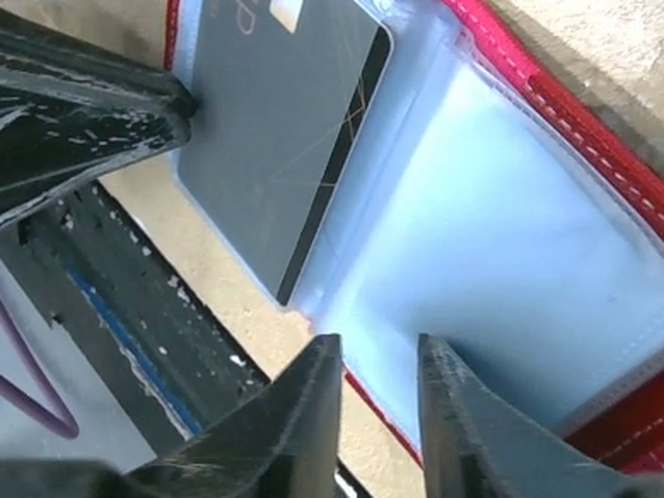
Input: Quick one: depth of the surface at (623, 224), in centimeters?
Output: 10.4 centimeters
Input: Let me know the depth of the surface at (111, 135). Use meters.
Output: 0.170 meters
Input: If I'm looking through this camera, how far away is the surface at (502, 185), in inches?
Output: 4.7 inches
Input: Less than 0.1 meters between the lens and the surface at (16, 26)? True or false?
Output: false
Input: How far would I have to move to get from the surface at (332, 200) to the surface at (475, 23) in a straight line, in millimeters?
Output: 51 millimeters
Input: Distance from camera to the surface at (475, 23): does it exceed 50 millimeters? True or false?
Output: true
